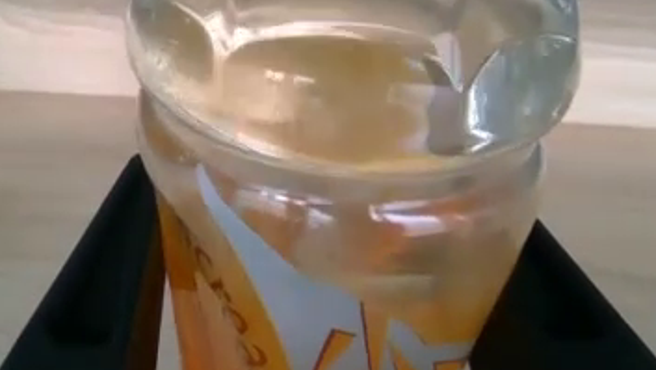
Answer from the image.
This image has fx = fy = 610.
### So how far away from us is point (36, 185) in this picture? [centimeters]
47.8

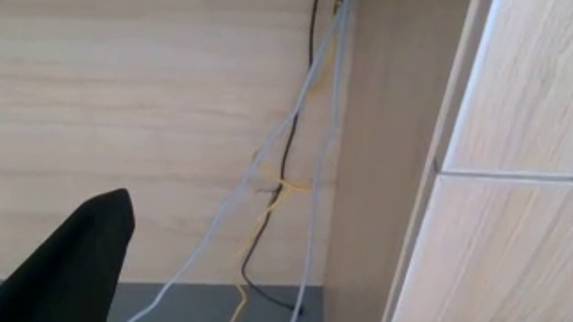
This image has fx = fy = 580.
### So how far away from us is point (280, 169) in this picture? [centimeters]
101.8

